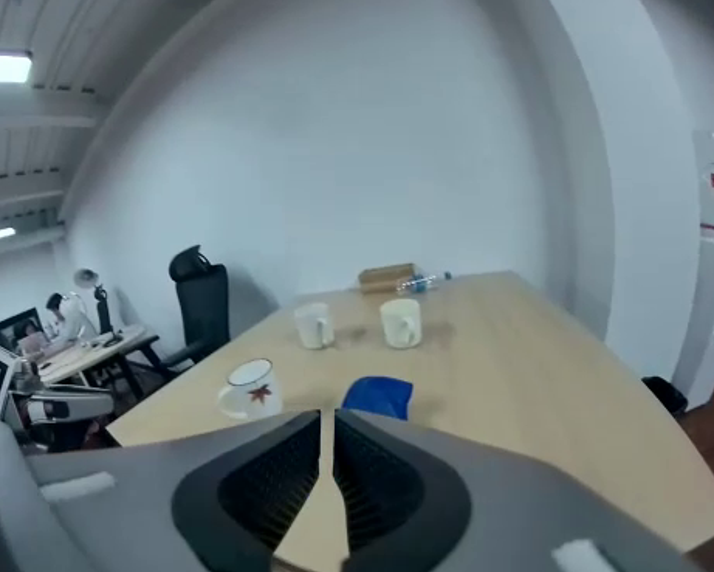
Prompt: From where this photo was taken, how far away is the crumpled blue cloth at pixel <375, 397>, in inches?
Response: 11.2 inches.

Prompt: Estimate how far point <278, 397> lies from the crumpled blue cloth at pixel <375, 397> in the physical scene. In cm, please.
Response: Close to 16.7 centimetres.

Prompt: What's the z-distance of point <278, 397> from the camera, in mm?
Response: Roughly 342 millimetres from the viewpoint.

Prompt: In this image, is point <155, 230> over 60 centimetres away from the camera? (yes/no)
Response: Yes.

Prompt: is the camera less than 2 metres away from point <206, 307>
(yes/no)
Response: Yes.

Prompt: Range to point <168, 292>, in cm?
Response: Depth: 154.1 centimetres.

